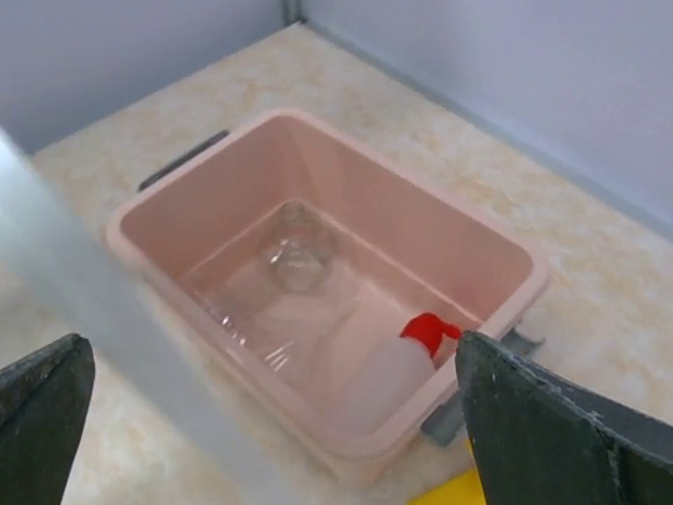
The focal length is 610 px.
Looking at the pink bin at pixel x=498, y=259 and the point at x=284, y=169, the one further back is the point at x=284, y=169.
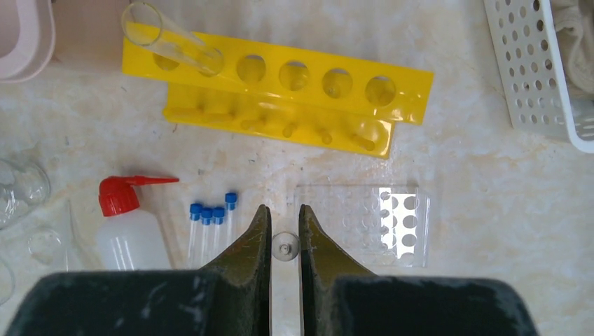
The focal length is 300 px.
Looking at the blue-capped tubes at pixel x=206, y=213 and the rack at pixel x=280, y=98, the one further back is the blue-capped tubes.
